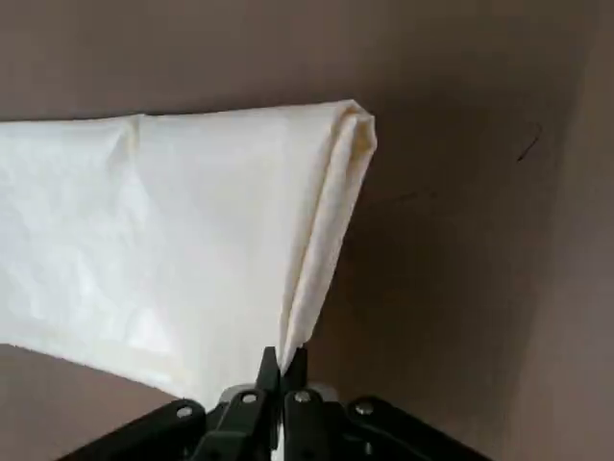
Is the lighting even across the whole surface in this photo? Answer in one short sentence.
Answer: No, there is a soft dark shadow over part of the brown surface.
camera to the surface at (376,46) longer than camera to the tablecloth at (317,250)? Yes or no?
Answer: yes
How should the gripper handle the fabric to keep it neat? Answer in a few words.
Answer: Pinch the edge and move it slowly.
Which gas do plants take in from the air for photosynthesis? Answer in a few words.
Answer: Carbon dioxide
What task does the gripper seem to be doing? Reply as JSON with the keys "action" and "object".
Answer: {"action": "folding or moving", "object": "white cloth"}
